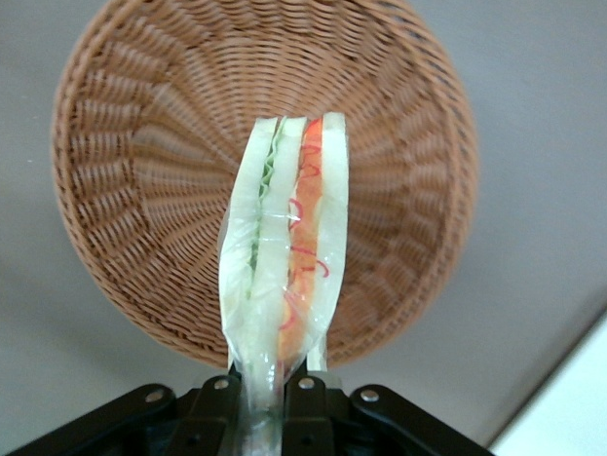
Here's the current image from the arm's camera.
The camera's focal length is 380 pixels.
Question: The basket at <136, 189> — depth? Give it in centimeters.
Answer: 31.3 cm

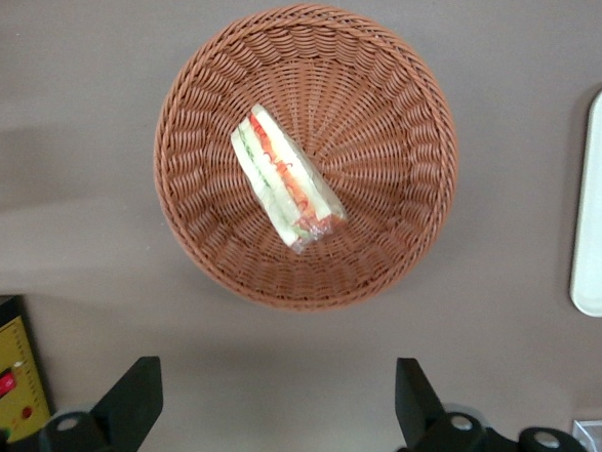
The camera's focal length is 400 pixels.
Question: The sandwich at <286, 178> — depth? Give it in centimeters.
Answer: 34.3 cm

